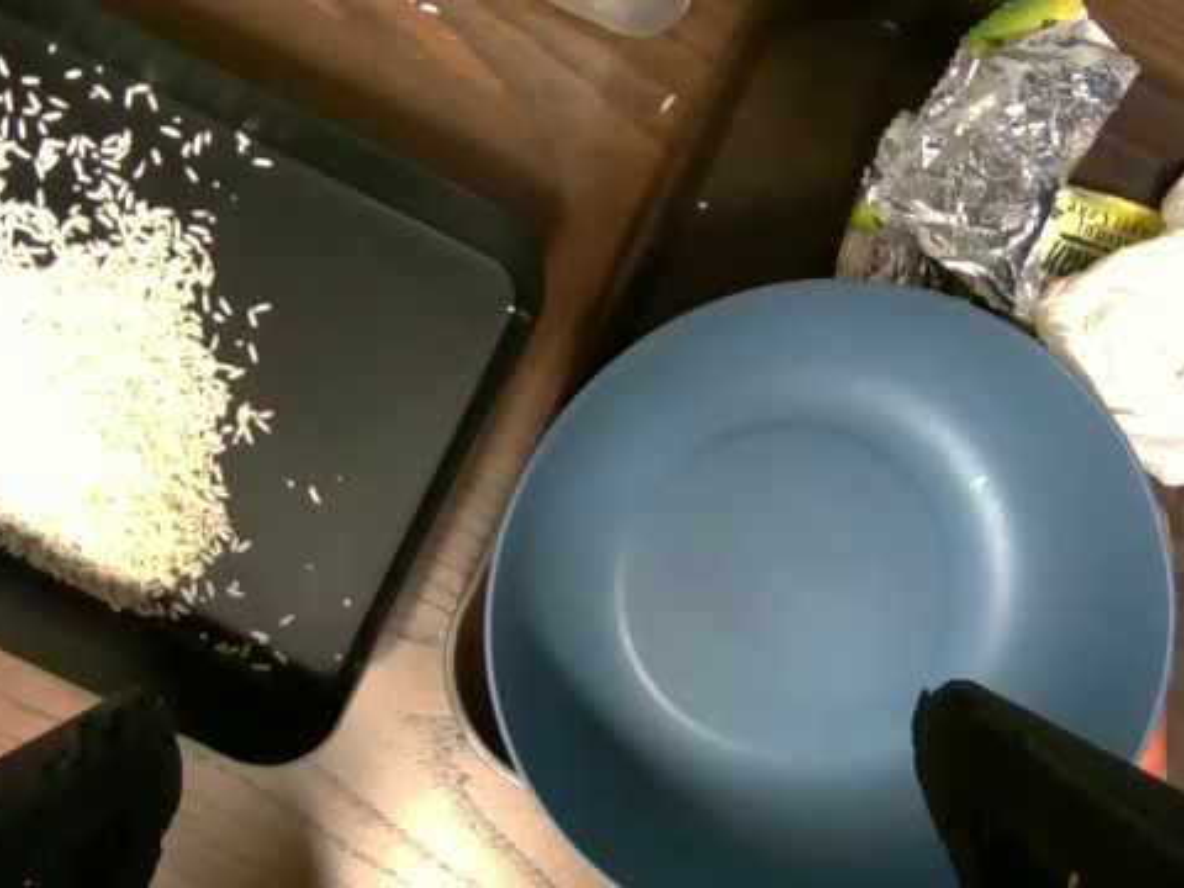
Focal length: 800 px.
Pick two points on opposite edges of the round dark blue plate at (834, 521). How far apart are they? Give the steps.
Actual span ≈ 19.7 cm
Edges: (492, 584), (1170, 584)
Apparent span = 1170 − 492 = 678 px
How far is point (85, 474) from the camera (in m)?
0.28
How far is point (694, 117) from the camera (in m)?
0.27
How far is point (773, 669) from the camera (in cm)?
28.1
